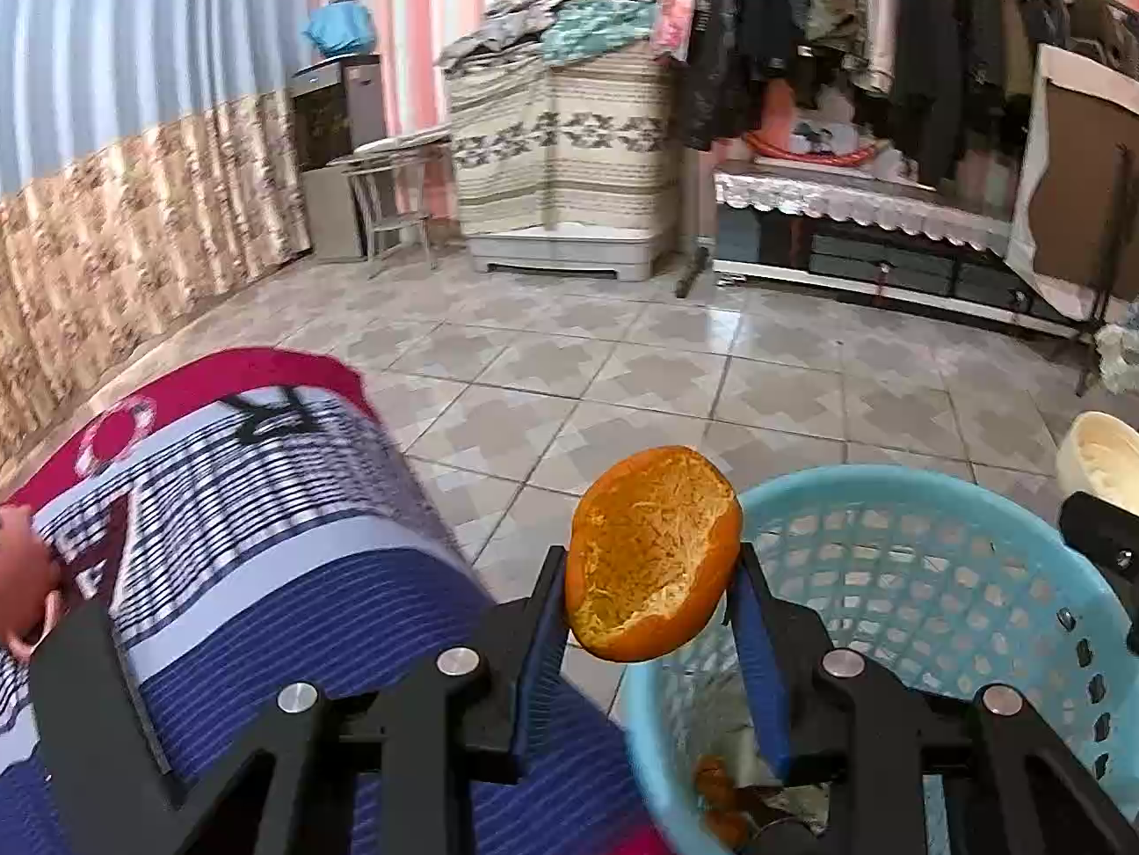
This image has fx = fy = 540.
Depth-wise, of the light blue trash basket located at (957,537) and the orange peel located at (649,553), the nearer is the orange peel.
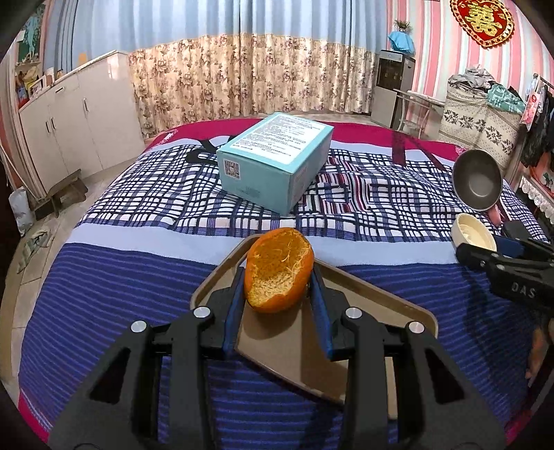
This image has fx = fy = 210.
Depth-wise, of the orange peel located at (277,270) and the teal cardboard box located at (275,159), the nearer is the orange peel.
